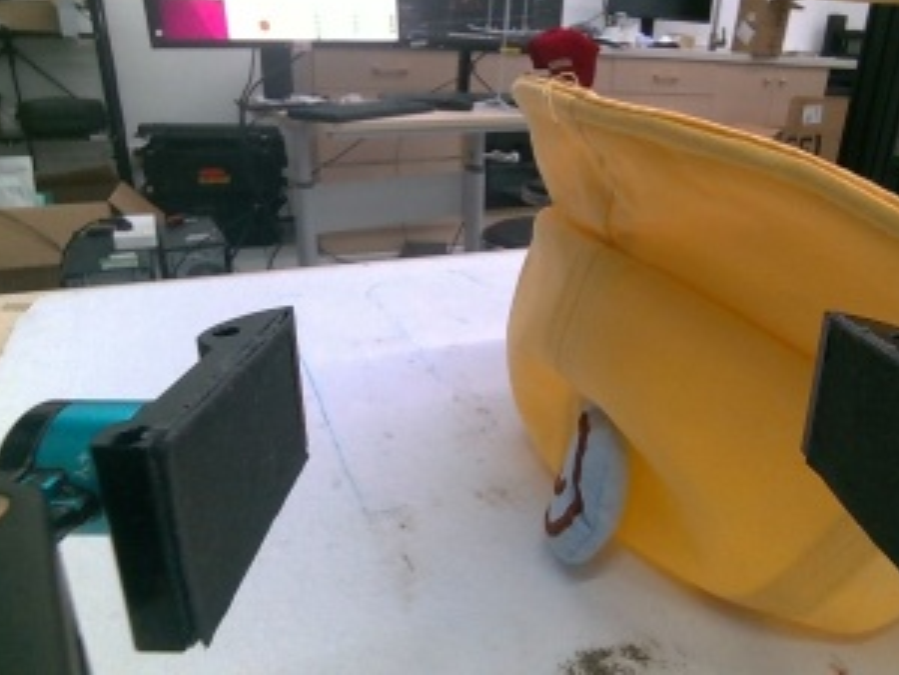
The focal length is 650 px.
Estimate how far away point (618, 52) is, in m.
2.703
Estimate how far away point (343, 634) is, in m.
0.162
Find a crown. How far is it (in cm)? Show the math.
Position in the image: (588, 481)
Edges: (559, 480), (624, 502)
Span in the image = √((624 - 559)² + (502 - 480)²) = 69 px
True span ≈ 1.9 cm
Distance from the camera = focal length × true span / span in the image = 650 × 1.9 / 69 = 17.9 cm
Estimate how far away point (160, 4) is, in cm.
145.3
